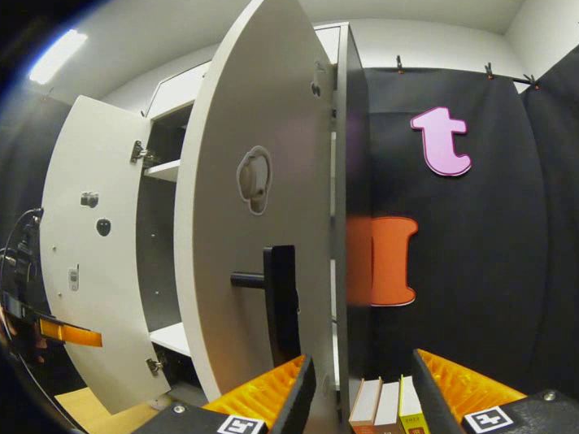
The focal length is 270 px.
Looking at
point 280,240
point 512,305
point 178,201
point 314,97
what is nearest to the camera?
point 178,201

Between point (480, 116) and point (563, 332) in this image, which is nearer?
point (563, 332)

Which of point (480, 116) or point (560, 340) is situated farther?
point (480, 116)

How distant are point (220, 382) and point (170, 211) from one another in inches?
26.19

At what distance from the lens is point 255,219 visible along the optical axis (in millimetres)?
163

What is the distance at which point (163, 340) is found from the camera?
1.697 feet

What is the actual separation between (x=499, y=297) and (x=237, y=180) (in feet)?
2.187

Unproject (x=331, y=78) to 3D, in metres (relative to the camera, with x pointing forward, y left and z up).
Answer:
(0.326, -0.046, 0.230)

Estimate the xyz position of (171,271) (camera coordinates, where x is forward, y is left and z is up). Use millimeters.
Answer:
(684, 349, -164)

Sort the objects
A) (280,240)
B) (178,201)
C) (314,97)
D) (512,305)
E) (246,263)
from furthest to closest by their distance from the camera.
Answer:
(512,305), (314,97), (280,240), (246,263), (178,201)

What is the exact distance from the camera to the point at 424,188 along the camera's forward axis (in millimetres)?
580

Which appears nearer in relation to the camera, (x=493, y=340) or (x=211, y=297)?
(x=211, y=297)

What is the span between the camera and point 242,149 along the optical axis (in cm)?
14.9

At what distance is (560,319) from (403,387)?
0.448 m

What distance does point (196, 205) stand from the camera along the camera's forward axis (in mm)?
115

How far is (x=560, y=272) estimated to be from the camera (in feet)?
1.137

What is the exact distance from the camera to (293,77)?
20.8 cm

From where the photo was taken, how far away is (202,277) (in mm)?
115

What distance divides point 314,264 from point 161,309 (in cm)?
57.5

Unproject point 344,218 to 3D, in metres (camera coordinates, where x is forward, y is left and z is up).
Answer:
(0.281, -0.060, -0.001)

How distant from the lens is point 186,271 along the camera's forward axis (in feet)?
0.367

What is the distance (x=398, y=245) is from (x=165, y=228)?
623mm

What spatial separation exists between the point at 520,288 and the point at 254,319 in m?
0.659
